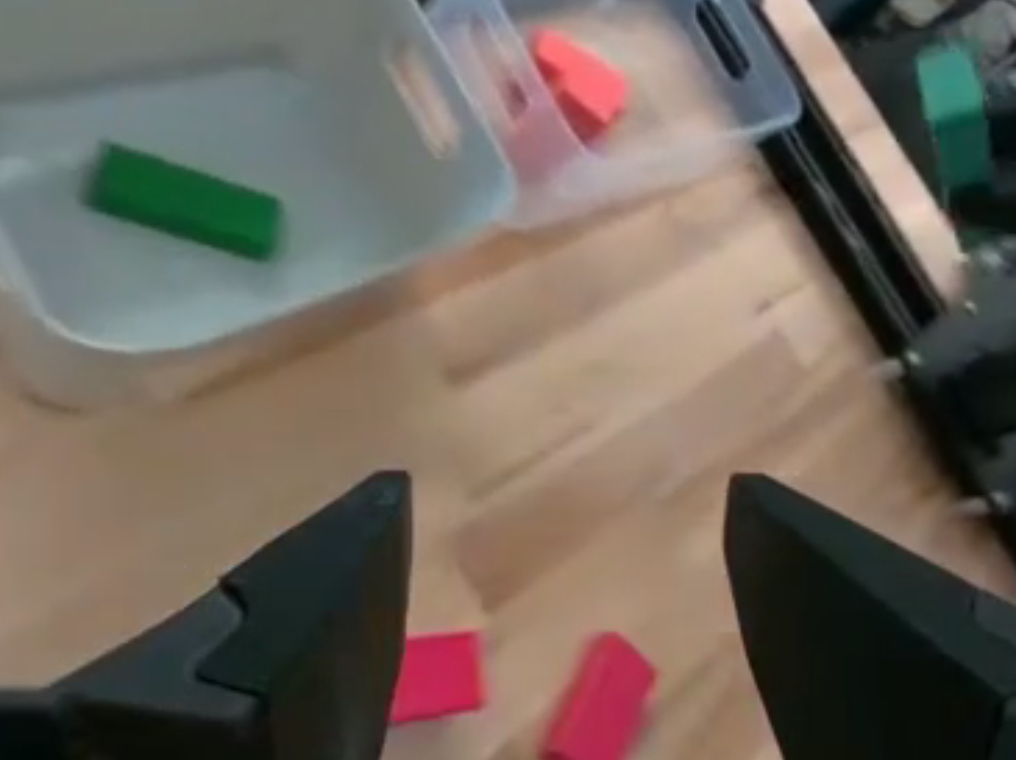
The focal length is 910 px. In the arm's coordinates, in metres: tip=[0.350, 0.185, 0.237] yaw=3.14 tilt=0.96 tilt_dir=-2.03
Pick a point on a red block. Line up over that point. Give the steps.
Red block: pixel (597, 725)
Going straight down, the gripper lands at: (136, 712)
Error right in the image ~ 0.182 m
Error up in the image ~ 0.004 m
Image right, in the arm's axes = (cos(yaw), sin(yaw)) = (cos(3.14), sin(3.14)) = (-1.000, 0.002)
Image up, in the arm's axes = (-sin(yaw), cos(yaw)) = (-0.002, -1.000)
Move = error right * image right + error up * image up = 0.182 * (-1.000, 0.002) + 0.004 * (-0.002, -1.000) = (-0.182, -0.004) m
Target = tip + move = (0.350, 0.185) + (-0.182, -0.004) = (0.168, 0.181) m
Distance to move = sqrt((-0.182)**2 + (-0.004)**2) = 0.182 m
Lined up before moving (within 0.02 m)? 0.182 >= 0.02, so no
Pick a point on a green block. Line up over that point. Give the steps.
Green block: pixel (171, 199)
Going straight down, the gripper lands at: (136, 712)
Error right in the image ~ -0.023 m, ignoring height (the point only appears right of the landing spot because of the viewpoint)
Error up in the image ~ 0.189 m
Image right, in the arm's axes = (cos(yaw), sin(yaw)) = (cos(3.14), sin(3.14)) = (-1.000, 0.002)
Image up, in the arm's axes = (-sin(yaw), cos(yaw)) = (-0.002, -1.000)
Move = error right * image right + error up * image up = -0.023 * (-1.000, 0.002) + 0.189 * (-0.002, -1.000) = (0.023, -0.189) m
Target = tip + move = (0.350, 0.185) + (0.023, -0.189) = (0.373, -0.004) m
Distance to move = sqrt(0.023**2 + (-0.189)**2) = 0.190 m
Lined up before moving (within 0.02 m)? 0.190 >= 0.02, so no
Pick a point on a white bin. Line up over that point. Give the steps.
White bin: pixel (212, 51)
Going straight down, the gripper lands at: (136, 712)
Error right in the image ~ -0.019 m, ignoring height (the point only appears right of the landing spot because of the viewpoint)
Error up in the image ~ 0.269 m
Image right, in the arm's axes = (cos(yaw), sin(yaw)) = (cos(3.14), sin(3.14)) = (-1.000, 0.002)
Image up, in the arm's axes = (-sin(yaw), cos(yaw)) = (-0.002, -1.000)
Move = error right * image right + error up * image up = -0.019 * (-1.000, 0.002) + 0.269 * (-0.002, -1.000) = (0.018, -0.269) m
Target = tip + move = (0.350, 0.185) + (0.018, -0.269) = (0.368, -0.084) m
Distance to move = sqrt(0.018**2 + (-0.269)**2) = 0.270 m
Lined up before moving (within 0.02 m)? 0.270 >= 0.02, so no
